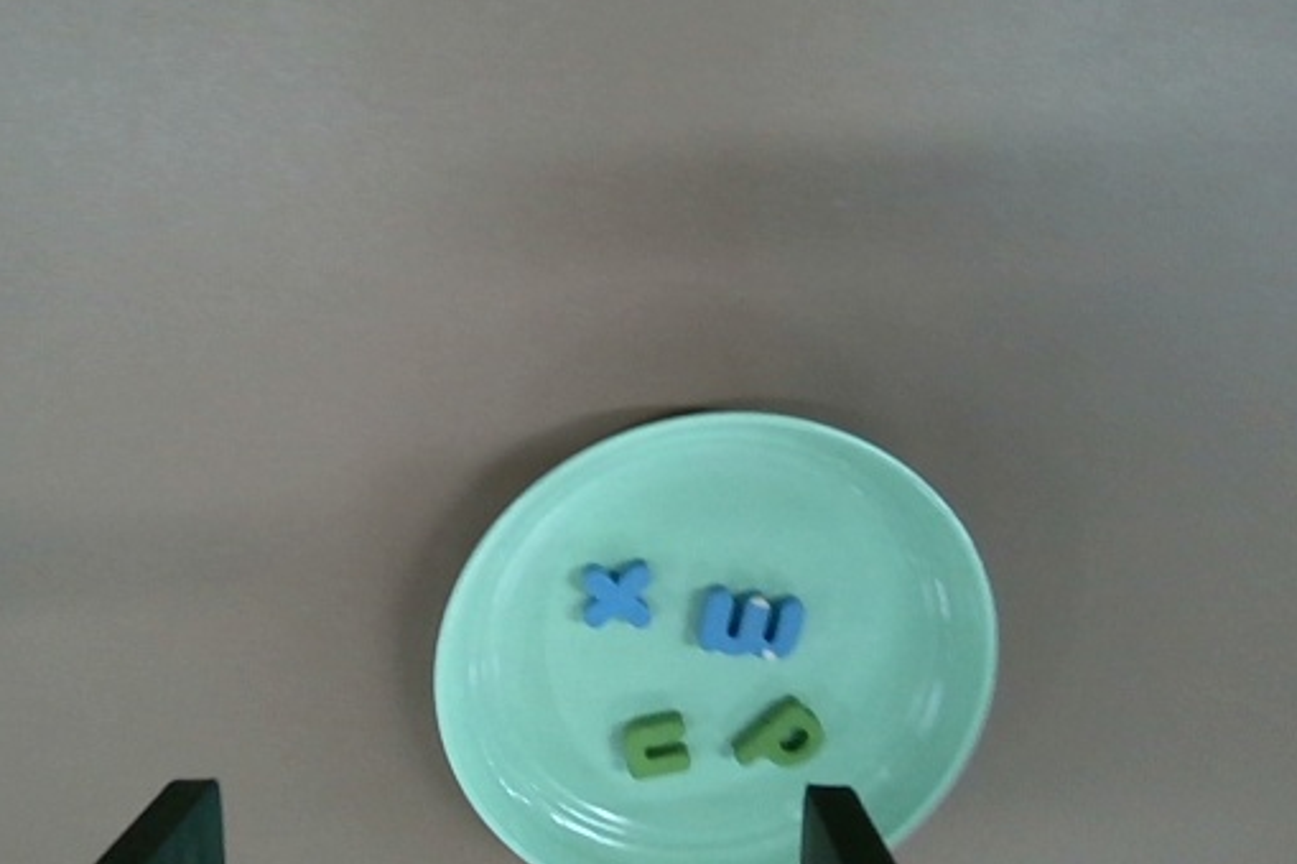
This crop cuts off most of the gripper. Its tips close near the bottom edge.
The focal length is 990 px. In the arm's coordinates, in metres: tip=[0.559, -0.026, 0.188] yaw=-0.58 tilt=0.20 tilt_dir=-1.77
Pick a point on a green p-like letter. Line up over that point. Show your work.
Green p-like letter: pixel (788, 735)
Going straight down, the gripper lands at: (502, 518)
Gap right in the picture ≈ 0.108 m
Gap up in the picture ≈ -0.103 m
Picture right, in the arm's axes = (cos(yaw), sin(yaw)) = (cos(-0.58), sin(-0.58)) = (0.836, -0.548)
Picture up, in the arm's axes = (-sin(yaw), cos(yaw)) = (0.548, 0.836)
Move = gap right × picture right + gap up × picture up = 0.108 × (0.836, -0.548) + (-0.103) × (0.548, 0.836) = (0.034, -0.145) m
New position = tip + move = (0.559, -0.026) + (0.034, -0.145) = (0.593, -0.171) m
Distance to move = √(0.034² + (-0.145)²) = 0.149 m
Lined up to begin with (within 0.02 m)? 0.149 ≥ 0.02, so no
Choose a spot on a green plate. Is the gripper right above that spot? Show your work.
Green plate: pixel (773, 505)
Going straight down, the gripper lands at: (502, 518)
Gap right in the picture ≈ 0.097 m
Gap up in the picture ≈ -0.007 m
Picture right, in the arm's axes = (cos(yaw), sin(yaw)) = (cos(-0.58), sin(-0.58)) = (0.836, -0.548)
Picture up, in the arm's axes = (-sin(yaw), cos(yaw)) = (0.548, 0.836)
Move = gap right × picture right + gap up × picture up = 0.097 × (0.836, -0.548) + (-0.007) × (0.548, 0.836) = (0.077, -0.059) m
New position = tip + move = (0.559, -0.026) + (0.077, -0.059) = (0.636, -0.085) m
Distance to move = √(0.077² + (-0.059)²) = 0.097 m
Lined up (within 0.02 m)? 0.097 ≥ 0.02, so no
